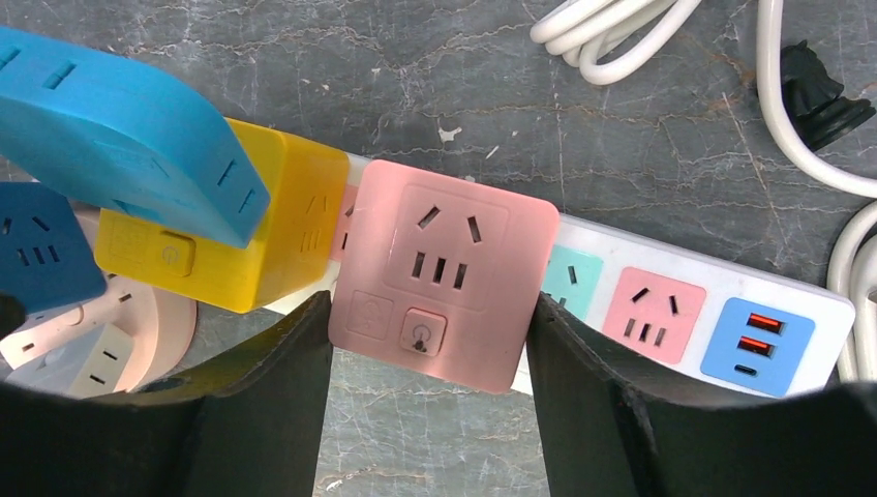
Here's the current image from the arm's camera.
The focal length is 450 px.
> If the photo were flipped upside down, which of the socket strip at (695,330) or the black plug at (826,114) would end up nearer the bottom edge?
the black plug
> If the socket strip at (695,330) is the target, which direction of camera turn would correct the aim, left or right?
right
> Should an alarm that triggers when the black plug at (826,114) is left of the gripper in the camera view stay silent?
yes
> To hold on to the black plug at (826,114) for as long as possible while panning, which way should the camera go, left or right?
right
